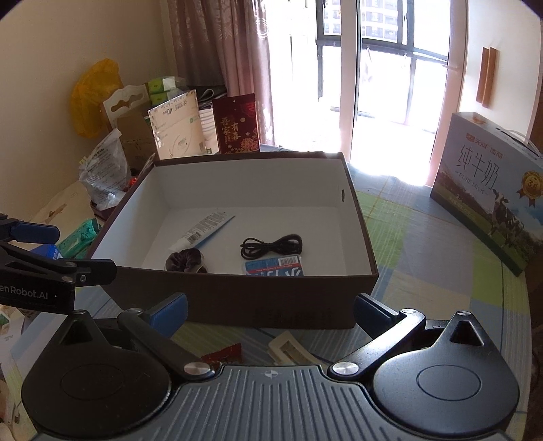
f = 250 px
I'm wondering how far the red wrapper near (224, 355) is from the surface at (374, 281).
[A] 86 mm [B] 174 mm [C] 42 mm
B
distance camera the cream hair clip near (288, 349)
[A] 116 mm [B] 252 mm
B
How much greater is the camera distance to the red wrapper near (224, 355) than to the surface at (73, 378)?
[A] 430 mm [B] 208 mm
B
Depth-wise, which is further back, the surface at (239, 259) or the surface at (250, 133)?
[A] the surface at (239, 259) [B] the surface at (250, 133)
B
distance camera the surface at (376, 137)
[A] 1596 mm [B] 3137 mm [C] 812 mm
A
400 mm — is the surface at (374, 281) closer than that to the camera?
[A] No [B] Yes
B
